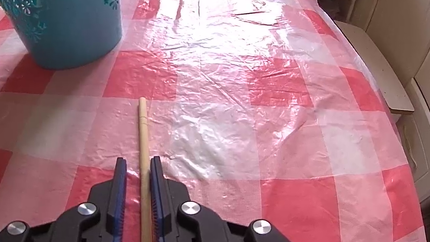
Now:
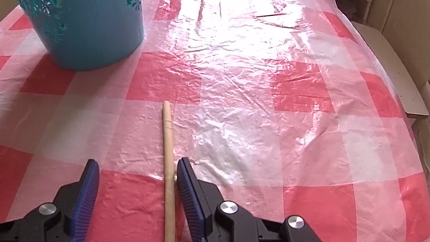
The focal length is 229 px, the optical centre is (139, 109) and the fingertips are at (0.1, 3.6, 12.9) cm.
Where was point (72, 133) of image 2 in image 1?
[49, 130]
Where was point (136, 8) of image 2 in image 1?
[114, 7]
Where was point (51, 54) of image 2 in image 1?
[31, 54]
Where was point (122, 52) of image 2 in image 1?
[99, 50]
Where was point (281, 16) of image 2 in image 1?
[260, 14]
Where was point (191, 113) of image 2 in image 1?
[166, 109]
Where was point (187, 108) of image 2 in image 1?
[162, 104]
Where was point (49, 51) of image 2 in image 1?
[29, 50]
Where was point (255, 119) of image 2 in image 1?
[231, 114]
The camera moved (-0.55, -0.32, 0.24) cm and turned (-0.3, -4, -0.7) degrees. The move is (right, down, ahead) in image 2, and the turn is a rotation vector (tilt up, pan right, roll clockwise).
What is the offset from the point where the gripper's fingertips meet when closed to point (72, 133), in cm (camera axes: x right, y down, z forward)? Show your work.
In image 1: (49, 130)
Lens distortion: small
Corrected for the turn = (49, 130) rotated by (0.3, 4, 0.7) degrees = (67, 127)
Shift in y = 127 - 133 = -6 px, too small to triangulate
Depth: about 15.9 cm
Right of the camera: about -4.8 cm
Down from the camera: about 1.7 cm
Offset = (right, down, depth) - fingertips = (-4.8, 1.7, 15.9) - (0.1, 3.6, 12.9) = (-4.9, -1.9, 3.0) cm
Between the fingers? no
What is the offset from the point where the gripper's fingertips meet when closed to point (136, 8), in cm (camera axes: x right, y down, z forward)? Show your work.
In image 1: (114, 7)
Lens distortion: small
Corrected for the turn = (114, 7) rotated by (0.3, 4, 0.7) degrees = (131, 6)
Shift in x = 131 - 136 = -5 px, too small to triangulate
Depth: about 18.4 cm
Right of the camera: about -0.2 cm
Down from the camera: about -8.7 cm
Offset = (right, down, depth) - fingertips = (-0.2, -8.7, 18.4) - (0.1, 3.6, 12.9) = (-0.3, -12.3, 5.5) cm
Between the fingers? no
